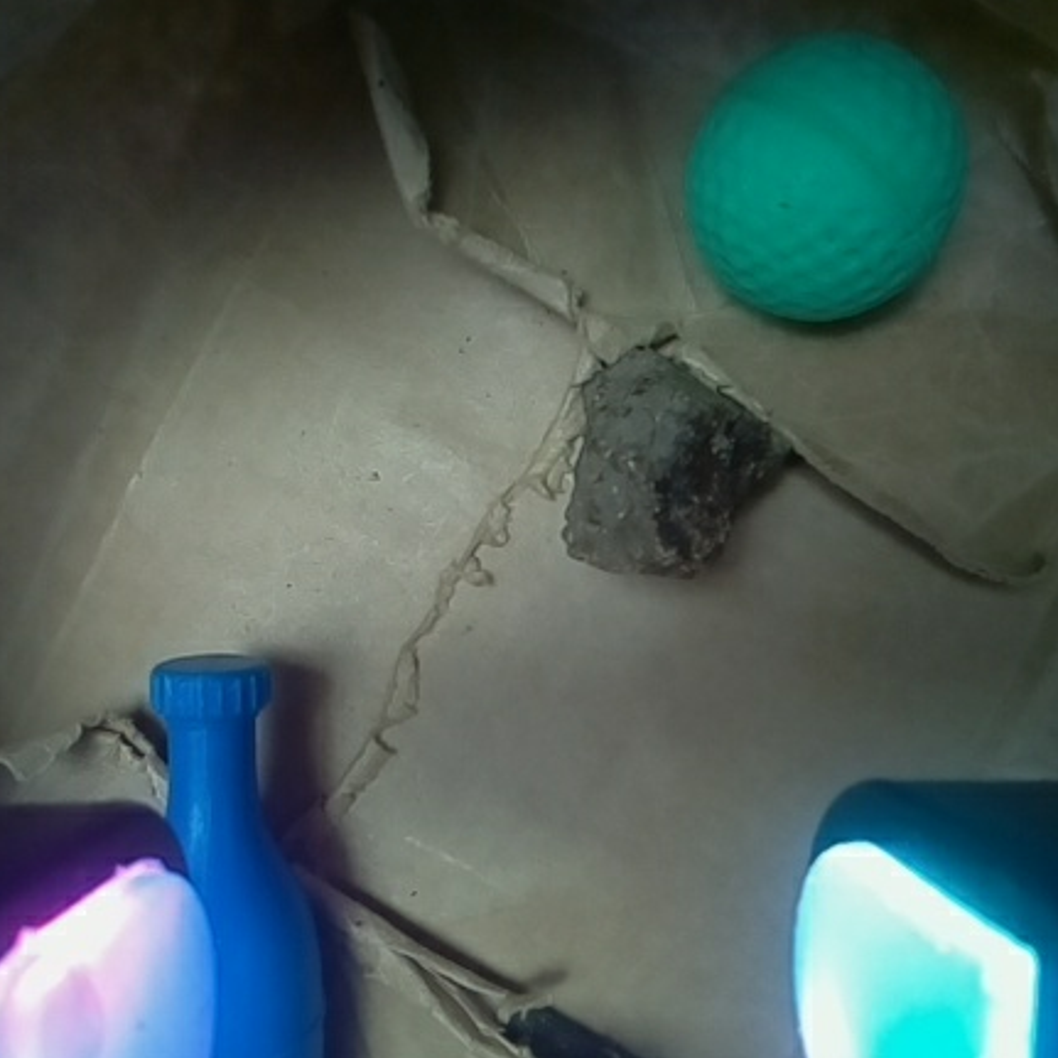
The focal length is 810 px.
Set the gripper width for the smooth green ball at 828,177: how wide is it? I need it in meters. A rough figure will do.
The smooth green ball at 828,177: about 0.04 meters.

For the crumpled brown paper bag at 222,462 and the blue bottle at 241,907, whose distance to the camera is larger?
The crumpled brown paper bag is deeper.

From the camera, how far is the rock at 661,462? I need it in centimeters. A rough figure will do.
Depth: 11 centimeters.

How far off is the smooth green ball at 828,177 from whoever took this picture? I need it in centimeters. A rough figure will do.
I'd estimate 11 centimeters.

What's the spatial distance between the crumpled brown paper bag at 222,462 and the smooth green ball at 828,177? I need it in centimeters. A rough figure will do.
Somewhere around 11 centimeters.

